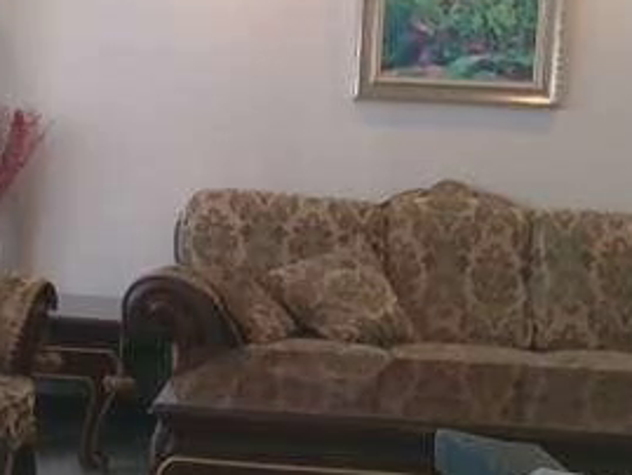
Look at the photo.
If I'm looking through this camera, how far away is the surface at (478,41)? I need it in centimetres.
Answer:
Its depth is about 357.5 cm.
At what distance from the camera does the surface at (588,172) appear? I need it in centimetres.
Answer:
Roughly 361.0 cm.
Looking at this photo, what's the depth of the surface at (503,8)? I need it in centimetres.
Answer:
357.5 cm from the camera.
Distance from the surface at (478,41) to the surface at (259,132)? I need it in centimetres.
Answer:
I'd say 88.0 cm.
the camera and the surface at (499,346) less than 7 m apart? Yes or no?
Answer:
Yes
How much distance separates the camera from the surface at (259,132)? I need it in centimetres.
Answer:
The camera is 352.8 cm from the surface at (259,132).
